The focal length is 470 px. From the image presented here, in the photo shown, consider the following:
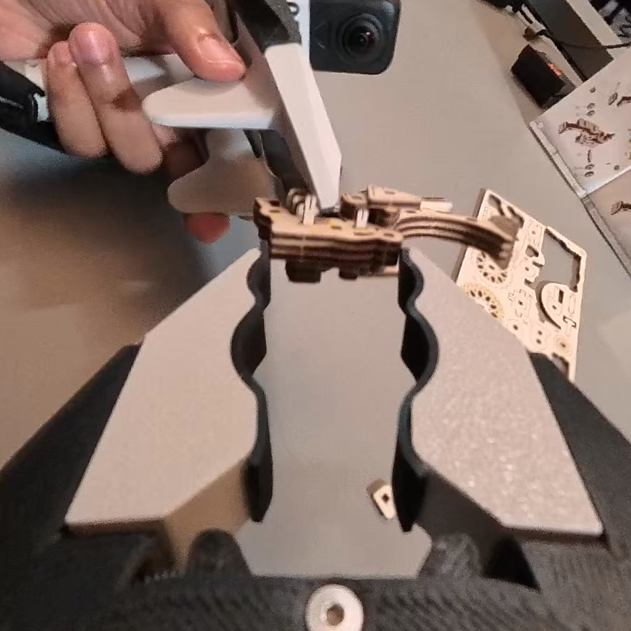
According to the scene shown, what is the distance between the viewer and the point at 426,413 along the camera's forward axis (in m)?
0.079

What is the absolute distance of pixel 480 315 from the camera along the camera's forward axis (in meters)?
0.100

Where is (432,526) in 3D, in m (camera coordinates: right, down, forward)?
(0.019, 0.033, 0.076)

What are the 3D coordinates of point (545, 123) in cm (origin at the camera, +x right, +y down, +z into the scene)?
(20.7, -17.2, 40.2)

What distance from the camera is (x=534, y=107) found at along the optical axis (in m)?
0.434

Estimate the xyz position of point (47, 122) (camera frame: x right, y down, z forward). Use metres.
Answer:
(-0.111, -0.081, 0.198)

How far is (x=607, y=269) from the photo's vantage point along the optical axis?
0.351 m

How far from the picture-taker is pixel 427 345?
97 mm

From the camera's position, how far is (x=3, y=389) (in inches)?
7.20

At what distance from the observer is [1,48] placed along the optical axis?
0.197 metres

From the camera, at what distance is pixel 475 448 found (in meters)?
0.073

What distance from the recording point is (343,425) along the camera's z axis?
0.726 ft

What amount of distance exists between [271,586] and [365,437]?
172 millimetres
